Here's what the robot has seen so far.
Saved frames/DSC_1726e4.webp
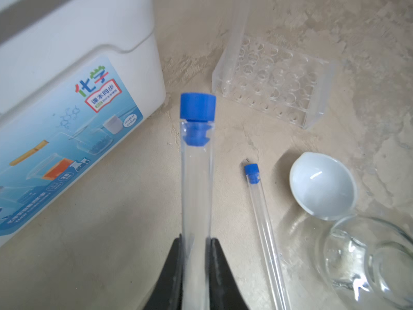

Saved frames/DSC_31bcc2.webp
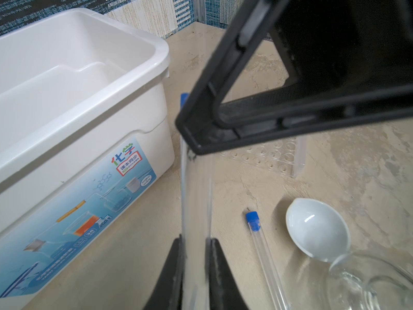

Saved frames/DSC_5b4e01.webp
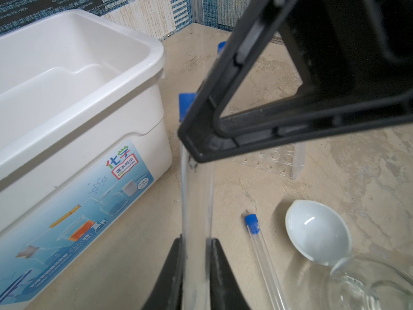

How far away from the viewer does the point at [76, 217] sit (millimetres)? 175 mm.
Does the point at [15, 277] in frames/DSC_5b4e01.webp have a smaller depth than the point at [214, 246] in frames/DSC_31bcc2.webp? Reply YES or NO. NO.
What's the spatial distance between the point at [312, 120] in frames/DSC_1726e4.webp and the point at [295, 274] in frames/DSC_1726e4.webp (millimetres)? 165 mm.
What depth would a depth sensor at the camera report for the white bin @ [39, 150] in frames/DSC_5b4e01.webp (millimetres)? 105 mm.
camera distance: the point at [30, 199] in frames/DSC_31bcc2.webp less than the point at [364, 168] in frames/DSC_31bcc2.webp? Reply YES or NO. YES.
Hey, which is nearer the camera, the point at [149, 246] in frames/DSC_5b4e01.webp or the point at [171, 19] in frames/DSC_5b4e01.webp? The point at [149, 246] in frames/DSC_5b4e01.webp.
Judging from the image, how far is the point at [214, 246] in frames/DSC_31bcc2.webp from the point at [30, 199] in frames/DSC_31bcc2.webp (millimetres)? 146 mm.
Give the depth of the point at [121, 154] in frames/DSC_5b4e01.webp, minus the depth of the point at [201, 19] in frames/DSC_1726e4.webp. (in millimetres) -109 mm.
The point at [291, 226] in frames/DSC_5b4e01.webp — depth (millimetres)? 212 mm.
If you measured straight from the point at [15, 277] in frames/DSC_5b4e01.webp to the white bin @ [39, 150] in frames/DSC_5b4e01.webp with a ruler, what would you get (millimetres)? 141 mm.
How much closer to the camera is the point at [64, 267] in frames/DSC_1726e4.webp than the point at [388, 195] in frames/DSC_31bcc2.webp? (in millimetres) 65 mm.
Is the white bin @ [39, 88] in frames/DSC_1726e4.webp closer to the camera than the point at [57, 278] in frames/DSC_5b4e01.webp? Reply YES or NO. YES.
